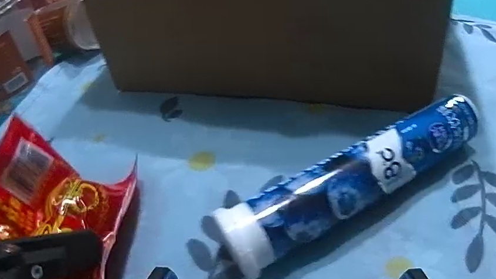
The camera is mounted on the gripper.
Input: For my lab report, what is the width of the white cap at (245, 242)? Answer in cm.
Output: Probably around 1.6 cm.
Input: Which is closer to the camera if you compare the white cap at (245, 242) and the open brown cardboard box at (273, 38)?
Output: The white cap.
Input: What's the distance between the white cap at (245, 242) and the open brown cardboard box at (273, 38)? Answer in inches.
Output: Around 4.5 in.
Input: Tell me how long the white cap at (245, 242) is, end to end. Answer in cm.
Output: About 2.8 cm, I think.
